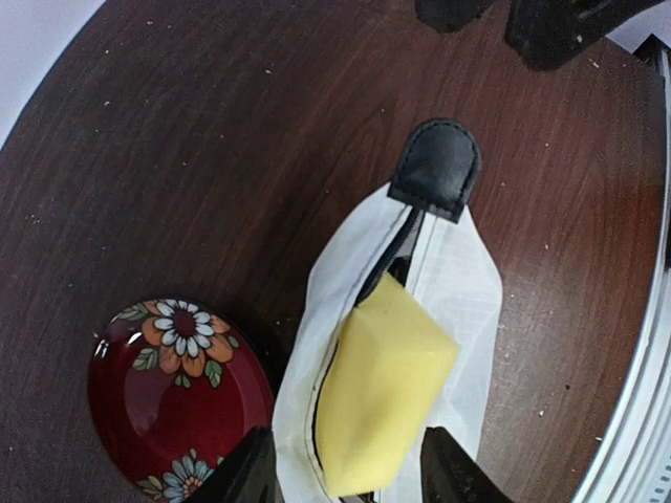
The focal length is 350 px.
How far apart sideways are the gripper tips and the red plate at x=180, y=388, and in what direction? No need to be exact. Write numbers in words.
Left by five inches.

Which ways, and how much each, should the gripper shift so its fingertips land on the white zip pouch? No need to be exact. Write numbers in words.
Right by one inch, then up by two inches, then forward by three inches.

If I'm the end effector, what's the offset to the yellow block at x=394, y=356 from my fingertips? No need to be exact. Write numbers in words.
Right by one inch, then up by one inch, then forward by one inch.

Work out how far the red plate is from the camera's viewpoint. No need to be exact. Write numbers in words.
Nine inches.

